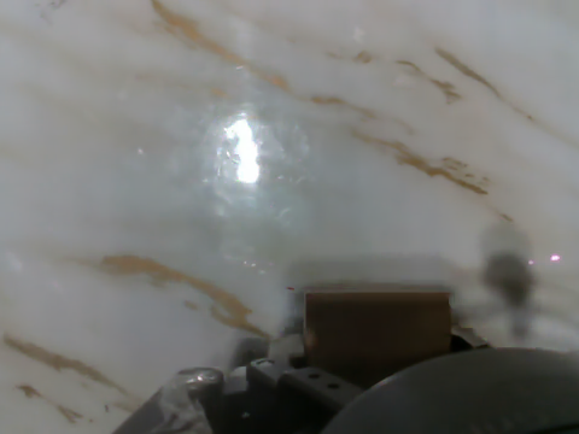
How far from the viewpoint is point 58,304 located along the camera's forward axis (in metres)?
0.32

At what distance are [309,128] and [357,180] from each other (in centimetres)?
4.2

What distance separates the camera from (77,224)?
0.32m

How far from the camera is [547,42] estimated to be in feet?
1.10

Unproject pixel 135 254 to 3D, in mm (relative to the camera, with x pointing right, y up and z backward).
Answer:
(-92, -23, -323)

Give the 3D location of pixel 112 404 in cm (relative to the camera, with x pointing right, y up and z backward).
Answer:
(-10.5, -11.1, -32.2)

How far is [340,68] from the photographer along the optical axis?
32.9 cm

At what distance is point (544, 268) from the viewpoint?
0.33m

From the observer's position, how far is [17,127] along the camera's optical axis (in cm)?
31.9

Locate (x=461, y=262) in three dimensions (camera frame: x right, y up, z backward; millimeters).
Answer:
(103, -27, -331)

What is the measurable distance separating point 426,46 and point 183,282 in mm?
203

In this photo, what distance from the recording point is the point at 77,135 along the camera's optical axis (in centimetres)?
32.1

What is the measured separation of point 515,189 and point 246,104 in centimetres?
16.9

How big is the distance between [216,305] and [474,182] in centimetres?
17.2

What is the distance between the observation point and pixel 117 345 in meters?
0.32

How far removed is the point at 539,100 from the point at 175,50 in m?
0.22

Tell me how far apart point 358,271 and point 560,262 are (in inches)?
4.77

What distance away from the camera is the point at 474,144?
333 millimetres
